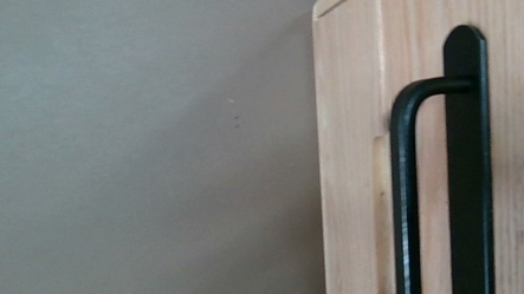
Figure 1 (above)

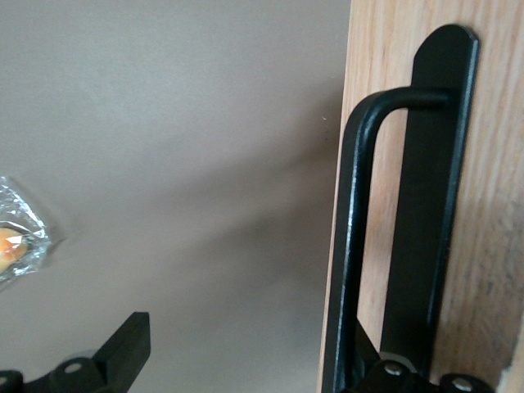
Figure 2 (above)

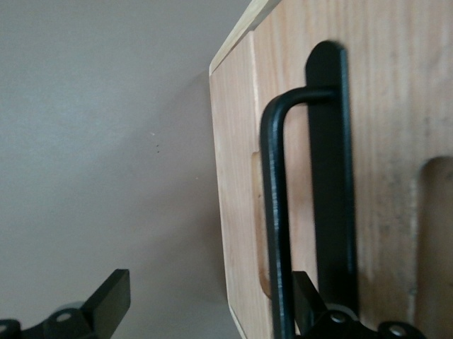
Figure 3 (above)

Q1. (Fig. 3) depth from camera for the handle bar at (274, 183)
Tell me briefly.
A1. Somewhere near 0.118m.

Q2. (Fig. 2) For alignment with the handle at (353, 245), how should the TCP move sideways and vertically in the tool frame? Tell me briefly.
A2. Just 0.040m to the right and 0.048m up.

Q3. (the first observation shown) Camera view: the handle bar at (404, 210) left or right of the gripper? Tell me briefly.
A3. Looks like right.

